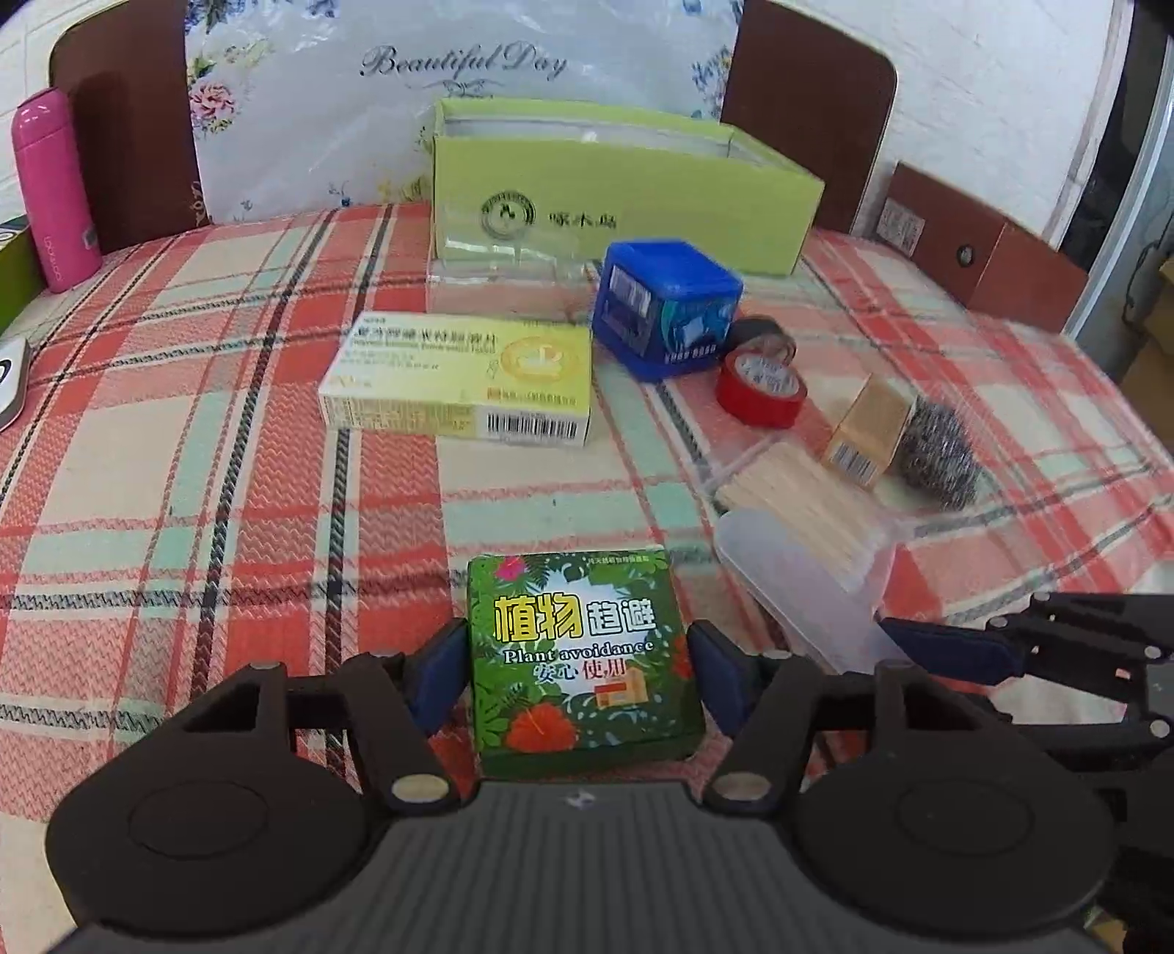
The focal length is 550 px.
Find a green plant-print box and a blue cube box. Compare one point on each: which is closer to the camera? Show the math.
Green plant-print box: at (580, 653), depth ≈ 13.4 cm
Blue cube box: at (668, 315), depth ≈ 24.0 cm
Comparison: 13.4 < 24.0
Closer to the camera: green plant-print box
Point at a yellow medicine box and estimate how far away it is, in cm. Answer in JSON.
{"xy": [462, 381], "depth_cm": 22.4}
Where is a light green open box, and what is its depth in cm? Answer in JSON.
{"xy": [624, 194], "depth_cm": 31.6}
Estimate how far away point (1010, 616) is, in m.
0.143
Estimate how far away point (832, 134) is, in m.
0.438
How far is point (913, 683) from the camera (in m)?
0.081
